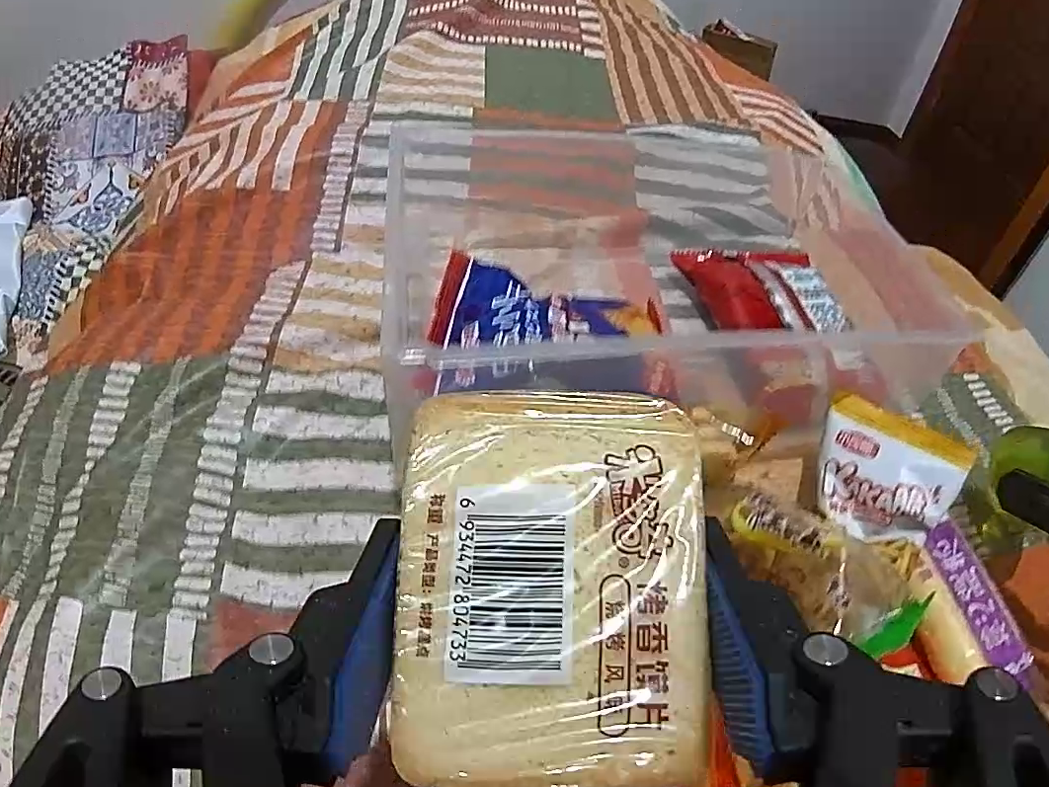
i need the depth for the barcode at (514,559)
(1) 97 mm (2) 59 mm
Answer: 1
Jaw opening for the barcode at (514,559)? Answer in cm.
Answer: 1.9 cm
